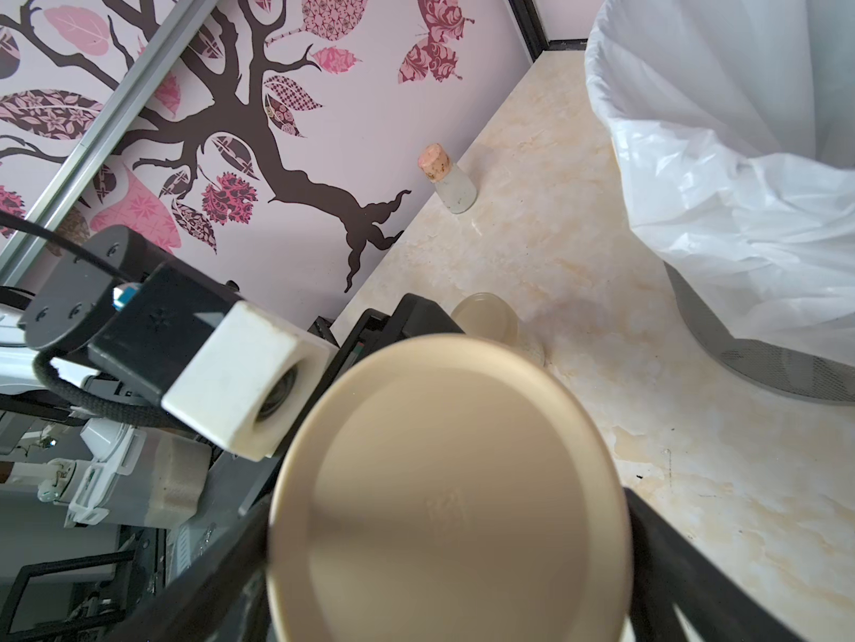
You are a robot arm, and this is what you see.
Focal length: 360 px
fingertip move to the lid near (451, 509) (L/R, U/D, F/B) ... 0.0 centimetres right, 1.3 centimetres up, 0.9 centimetres back
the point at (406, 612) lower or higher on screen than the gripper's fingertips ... lower
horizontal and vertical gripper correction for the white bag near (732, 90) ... 20.0 centimetres right, 10.4 centimetres up
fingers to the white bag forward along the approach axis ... 23.1 centimetres
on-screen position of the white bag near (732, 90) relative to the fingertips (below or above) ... above
